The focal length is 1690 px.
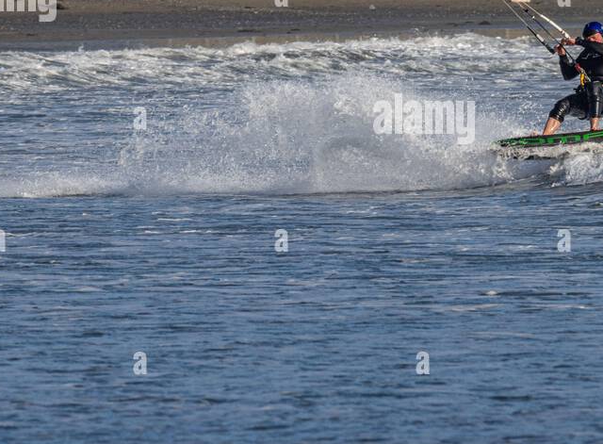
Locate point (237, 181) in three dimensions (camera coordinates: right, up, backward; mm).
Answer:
(-719, 461, -19317)

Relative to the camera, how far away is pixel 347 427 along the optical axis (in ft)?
31.2

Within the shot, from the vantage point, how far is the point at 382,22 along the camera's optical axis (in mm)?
40946

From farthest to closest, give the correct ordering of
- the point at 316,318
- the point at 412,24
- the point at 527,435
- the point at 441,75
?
the point at 412,24, the point at 441,75, the point at 316,318, the point at 527,435

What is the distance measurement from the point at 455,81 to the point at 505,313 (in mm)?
17493

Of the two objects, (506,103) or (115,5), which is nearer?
(506,103)

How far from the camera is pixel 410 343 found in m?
11.3

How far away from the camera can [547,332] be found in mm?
11567

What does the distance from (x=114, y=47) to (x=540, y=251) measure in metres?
22.2

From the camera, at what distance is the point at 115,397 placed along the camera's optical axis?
403 inches

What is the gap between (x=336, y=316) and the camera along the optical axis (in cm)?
1219

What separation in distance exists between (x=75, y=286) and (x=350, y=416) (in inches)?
171

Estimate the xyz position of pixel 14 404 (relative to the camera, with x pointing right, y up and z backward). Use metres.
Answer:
(-1.68, -1.07, -10.14)

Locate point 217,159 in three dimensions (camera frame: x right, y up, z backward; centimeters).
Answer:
(-101, 75, -2046)

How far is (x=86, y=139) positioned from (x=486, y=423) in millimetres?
13792

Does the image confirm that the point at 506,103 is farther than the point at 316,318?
Yes

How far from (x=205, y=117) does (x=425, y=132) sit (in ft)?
14.8

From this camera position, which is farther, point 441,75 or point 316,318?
point 441,75

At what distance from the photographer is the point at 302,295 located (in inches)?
508

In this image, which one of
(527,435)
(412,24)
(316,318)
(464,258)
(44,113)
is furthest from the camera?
(412,24)

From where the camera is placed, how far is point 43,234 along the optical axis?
624 inches

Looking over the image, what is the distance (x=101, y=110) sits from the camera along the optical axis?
26.0 m

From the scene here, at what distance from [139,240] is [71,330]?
3548 mm
